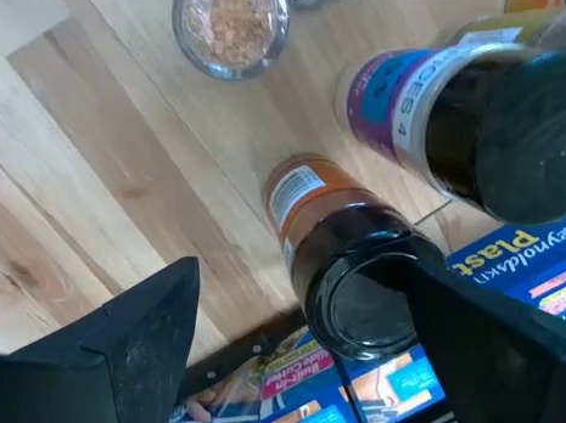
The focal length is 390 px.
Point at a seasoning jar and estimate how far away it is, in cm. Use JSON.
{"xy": [505, 118], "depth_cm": 9.2}
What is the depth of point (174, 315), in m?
0.09
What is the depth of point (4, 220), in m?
0.24
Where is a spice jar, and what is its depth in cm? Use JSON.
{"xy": [231, 22], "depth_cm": 12.4}
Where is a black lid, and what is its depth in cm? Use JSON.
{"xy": [559, 120], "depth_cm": 9.2}
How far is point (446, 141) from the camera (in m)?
0.10
